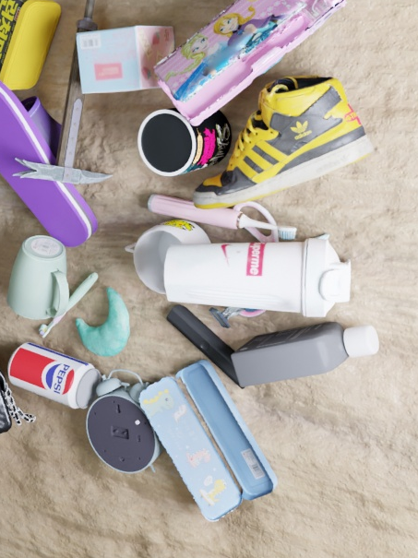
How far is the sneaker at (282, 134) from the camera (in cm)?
102.0
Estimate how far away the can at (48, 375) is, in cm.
128.8
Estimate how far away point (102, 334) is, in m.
1.227
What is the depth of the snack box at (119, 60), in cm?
108.9
